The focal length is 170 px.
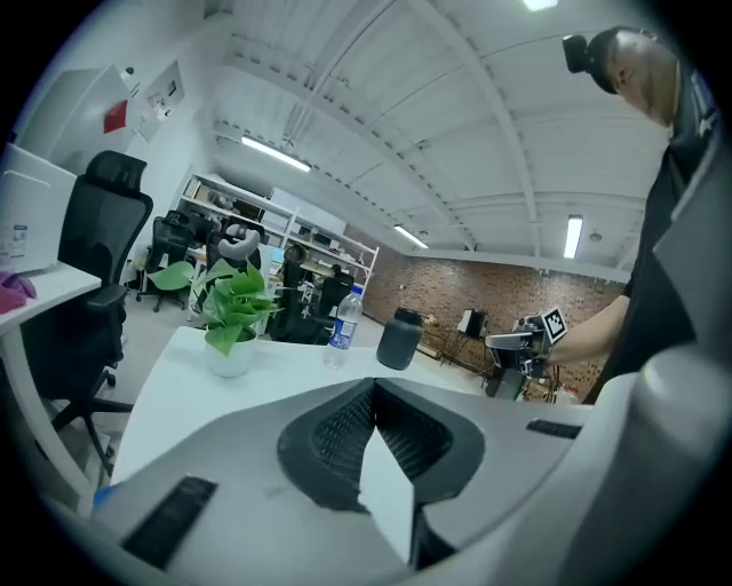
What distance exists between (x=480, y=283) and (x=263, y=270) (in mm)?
4288

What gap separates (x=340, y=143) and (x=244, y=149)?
196.6cm

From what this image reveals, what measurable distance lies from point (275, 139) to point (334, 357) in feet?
11.39

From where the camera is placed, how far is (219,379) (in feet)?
0.76

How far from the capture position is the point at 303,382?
340mm

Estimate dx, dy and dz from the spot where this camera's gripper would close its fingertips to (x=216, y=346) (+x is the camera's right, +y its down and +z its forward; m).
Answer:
(-0.225, 0.027, 0.082)

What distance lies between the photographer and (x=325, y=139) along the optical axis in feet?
6.65

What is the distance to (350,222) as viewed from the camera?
442.0 cm

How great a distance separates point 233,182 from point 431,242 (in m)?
5.26

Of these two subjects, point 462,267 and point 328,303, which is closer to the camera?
point 328,303

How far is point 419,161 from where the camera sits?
205.0 centimetres

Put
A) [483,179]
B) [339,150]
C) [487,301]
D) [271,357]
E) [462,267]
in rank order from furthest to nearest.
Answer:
[462,267]
[487,301]
[339,150]
[483,179]
[271,357]

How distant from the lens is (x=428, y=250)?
4927 millimetres

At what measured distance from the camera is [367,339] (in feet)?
10.88

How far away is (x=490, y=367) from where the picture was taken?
299.2 cm

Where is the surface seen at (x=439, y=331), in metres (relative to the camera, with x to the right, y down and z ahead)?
(1.737, 1.035, 4.022)

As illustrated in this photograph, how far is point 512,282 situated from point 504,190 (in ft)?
7.22

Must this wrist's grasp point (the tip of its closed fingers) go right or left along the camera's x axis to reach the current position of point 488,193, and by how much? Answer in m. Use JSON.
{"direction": "right", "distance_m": 1.793}

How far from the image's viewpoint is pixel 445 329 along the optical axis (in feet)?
12.97

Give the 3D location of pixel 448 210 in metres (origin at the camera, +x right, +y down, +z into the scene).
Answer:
(1.489, -1.491, 2.899)

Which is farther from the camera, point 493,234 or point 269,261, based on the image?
point 493,234

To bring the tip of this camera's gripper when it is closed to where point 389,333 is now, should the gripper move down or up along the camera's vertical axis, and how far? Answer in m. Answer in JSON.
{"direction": "down", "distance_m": 0.102}

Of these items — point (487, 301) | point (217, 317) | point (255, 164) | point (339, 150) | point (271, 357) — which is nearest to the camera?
point (217, 317)

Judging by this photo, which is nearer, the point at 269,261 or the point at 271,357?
the point at 271,357

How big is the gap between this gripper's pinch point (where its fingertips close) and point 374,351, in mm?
611

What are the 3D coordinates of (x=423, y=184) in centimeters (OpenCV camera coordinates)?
(85.4, -164.8, 240.5)

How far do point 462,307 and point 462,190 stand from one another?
103.53 inches
